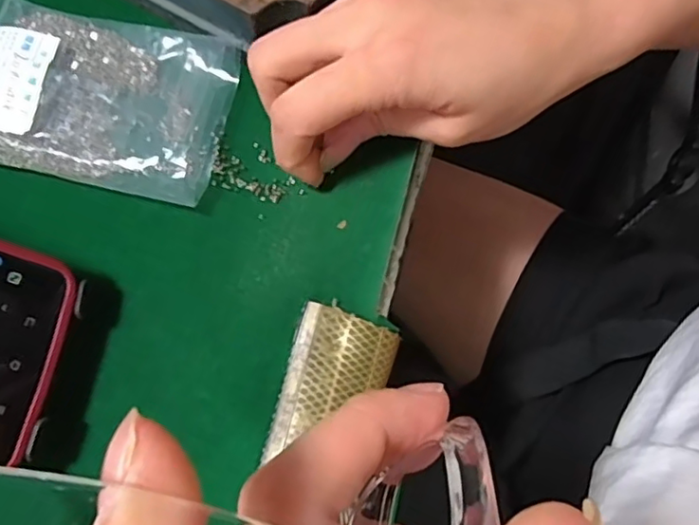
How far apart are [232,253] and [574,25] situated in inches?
6.19

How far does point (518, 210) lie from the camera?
1.467 ft

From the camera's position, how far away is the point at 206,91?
268mm

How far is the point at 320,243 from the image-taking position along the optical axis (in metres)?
0.254

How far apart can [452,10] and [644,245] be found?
31.0 centimetres

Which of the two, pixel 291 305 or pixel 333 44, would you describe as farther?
pixel 291 305

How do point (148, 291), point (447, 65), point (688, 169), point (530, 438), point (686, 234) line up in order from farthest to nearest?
1. point (686, 234)
2. point (688, 169)
3. point (530, 438)
4. point (148, 291)
5. point (447, 65)

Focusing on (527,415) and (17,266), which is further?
(527,415)

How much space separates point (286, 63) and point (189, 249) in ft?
0.281

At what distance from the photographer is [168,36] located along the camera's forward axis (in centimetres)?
27.2

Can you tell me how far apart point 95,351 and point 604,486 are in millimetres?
213

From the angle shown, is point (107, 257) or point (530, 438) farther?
point (530, 438)

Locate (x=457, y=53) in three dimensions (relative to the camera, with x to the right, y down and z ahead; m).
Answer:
(0.037, -0.072, 0.210)

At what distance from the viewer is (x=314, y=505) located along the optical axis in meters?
0.106

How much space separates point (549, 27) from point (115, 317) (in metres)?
0.200

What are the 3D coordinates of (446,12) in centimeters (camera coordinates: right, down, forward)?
(3.4, -8.7, 21.3)

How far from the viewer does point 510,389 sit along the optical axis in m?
0.435

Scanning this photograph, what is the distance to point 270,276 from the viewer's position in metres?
0.250

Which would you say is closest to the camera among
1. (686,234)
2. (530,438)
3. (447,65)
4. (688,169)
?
(447,65)

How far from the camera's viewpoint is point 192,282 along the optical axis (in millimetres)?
247

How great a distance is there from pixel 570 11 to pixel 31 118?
0.708ft

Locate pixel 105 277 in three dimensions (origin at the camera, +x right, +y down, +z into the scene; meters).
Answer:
(-0.101, 0.007, 0.247)

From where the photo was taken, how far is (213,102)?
267mm
